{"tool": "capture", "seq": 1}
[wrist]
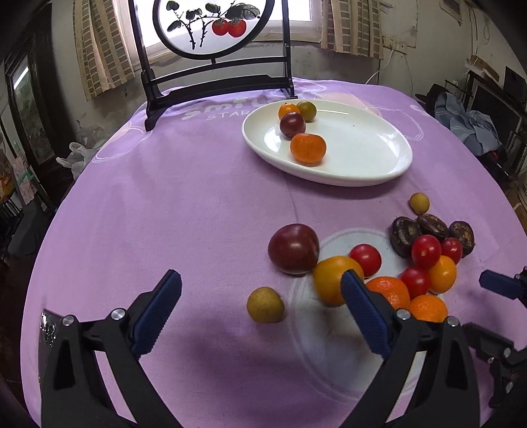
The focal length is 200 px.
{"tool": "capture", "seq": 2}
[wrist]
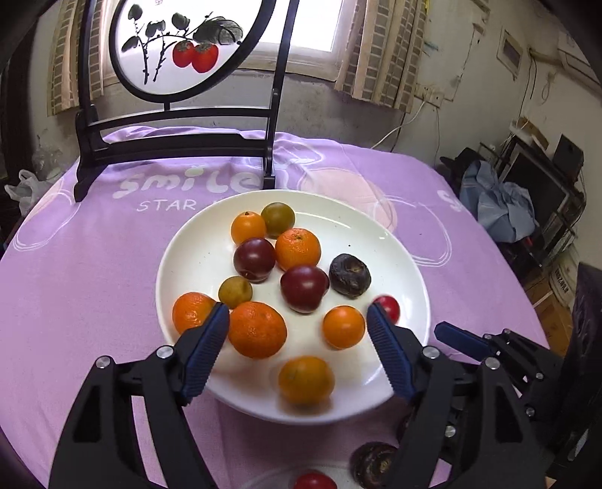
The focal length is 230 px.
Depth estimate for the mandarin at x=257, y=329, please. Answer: around 14.9 cm
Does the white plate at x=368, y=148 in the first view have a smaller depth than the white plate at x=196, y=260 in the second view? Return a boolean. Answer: false
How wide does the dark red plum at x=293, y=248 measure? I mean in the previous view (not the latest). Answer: around 4.1 cm
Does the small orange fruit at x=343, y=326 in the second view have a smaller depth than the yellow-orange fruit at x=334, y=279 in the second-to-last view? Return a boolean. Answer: false
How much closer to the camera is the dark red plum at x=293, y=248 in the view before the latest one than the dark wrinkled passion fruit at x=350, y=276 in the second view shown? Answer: 6.8 cm
